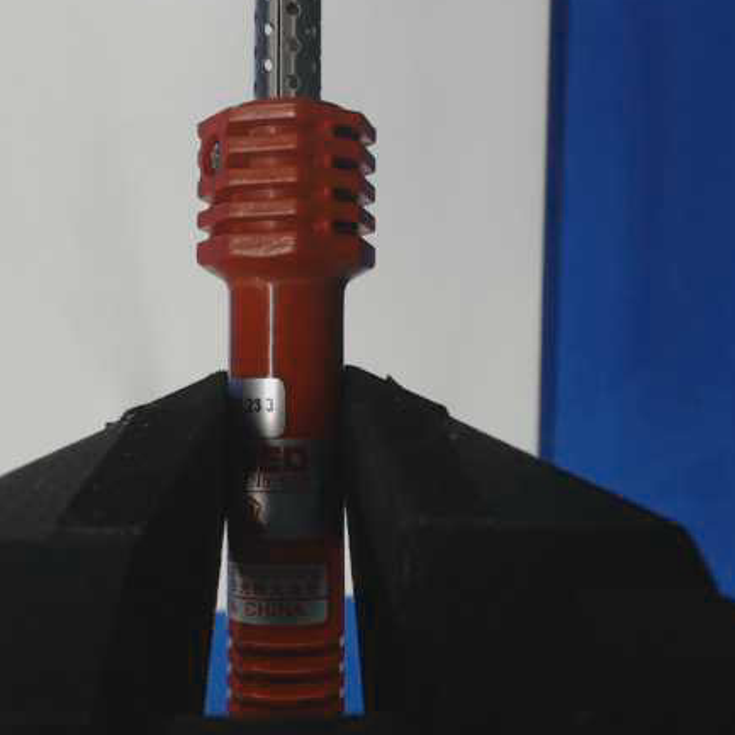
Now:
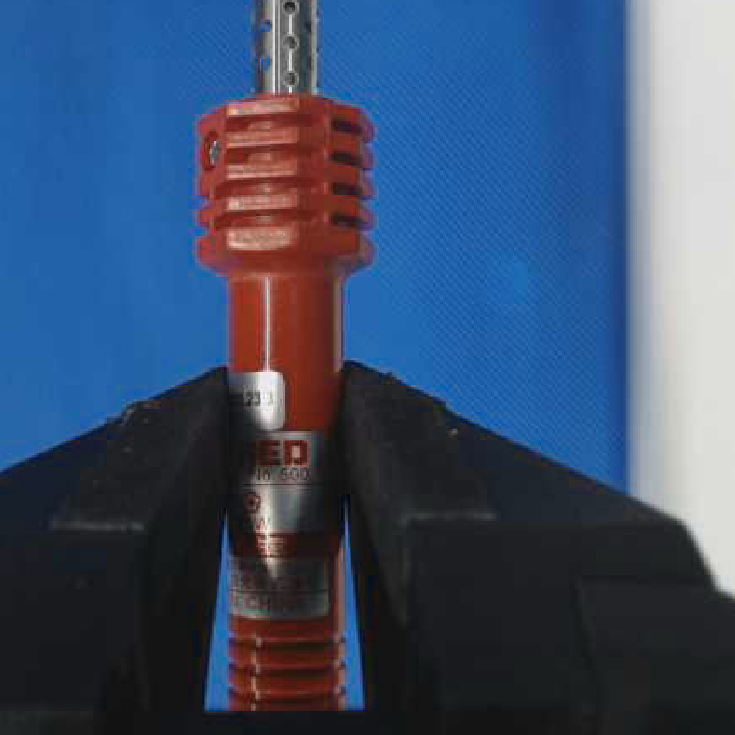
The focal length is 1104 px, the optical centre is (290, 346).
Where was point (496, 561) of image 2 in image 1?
on the gripper
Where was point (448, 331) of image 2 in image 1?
out of view
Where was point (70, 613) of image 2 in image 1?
on the gripper
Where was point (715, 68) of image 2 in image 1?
out of view
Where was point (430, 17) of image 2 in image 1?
out of view
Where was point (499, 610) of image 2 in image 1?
on the gripper
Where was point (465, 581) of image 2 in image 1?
on the gripper
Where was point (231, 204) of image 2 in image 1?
moved
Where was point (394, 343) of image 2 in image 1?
out of view
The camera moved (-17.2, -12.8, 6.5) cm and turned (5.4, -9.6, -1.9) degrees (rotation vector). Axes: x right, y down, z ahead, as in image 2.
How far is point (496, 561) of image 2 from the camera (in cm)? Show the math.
Match in image 1: it moves with the camera, so can't triangulate
Depth ≈ 8.2 cm
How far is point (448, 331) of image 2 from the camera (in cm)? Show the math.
Match in image 1: out of view, so can't triangulate
Depth ≈ 26.2 cm
